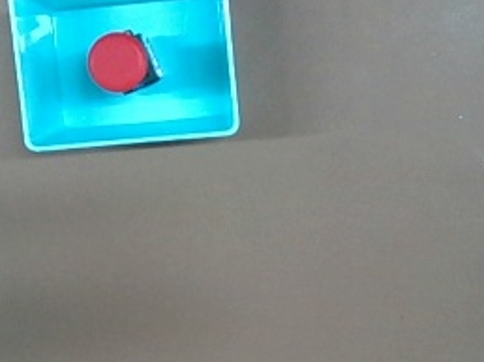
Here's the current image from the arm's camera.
Q1. Looking at the red button, how wide is it? No need to be exact.
A1. A grasp on the red button requires a jaw opening of about 4 centimetres.

Q2. How far is the red button from me, looking through this camera? No need to be exact.
A2. The range from the camera to the red button is 45 centimetres.

